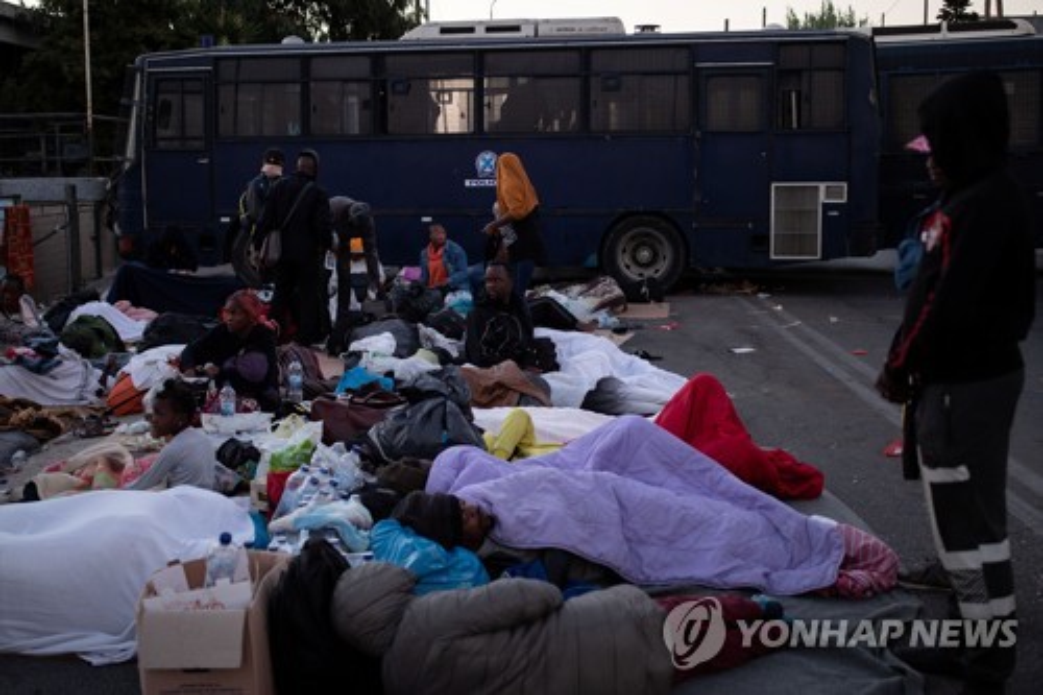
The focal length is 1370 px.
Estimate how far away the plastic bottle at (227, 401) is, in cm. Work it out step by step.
Opposite edges: (226, 383), (225, 416)
Actual size ≈ 20.9 cm
Size in the image = √((226 − 225)² + (416 − 383)²) = 33 px
Distance from the camera = focal length × actual size ÷ size in the image = 1370 × 20.9 ÷ 33 = 867.7 cm
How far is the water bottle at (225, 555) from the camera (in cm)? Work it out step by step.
Opposite edges: (225, 531), (221, 581)
Actual size ≈ 17.4 cm
Size in the image = √((225 − 221)² + (581 − 531)²) = 50 px
Distance from the camera = focal length × actual size ÷ size in the image = 1370 × 17.4 ÷ 50 = 476.8 cm
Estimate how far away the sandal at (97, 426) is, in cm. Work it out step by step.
Opposite edges: (73, 430), (116, 423)
Actual size ≈ 32.0 cm
Size in the image = √((116 − 73)² + (430 − 423)²) = 44 px
Distance from the camera = focal length × actual size ÷ size in the image = 1370 × 32.0 ÷ 44 = 996.4 cm
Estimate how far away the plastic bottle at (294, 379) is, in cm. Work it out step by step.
Opposite edges: (295, 359), (295, 403)
Actual size ≈ 31.8 cm
Size in the image = 403 − 359 = 44 px
Distance from the camera = focal length × actual size ÷ size in the image = 1370 × 31.8 ÷ 44 = 990.1 cm
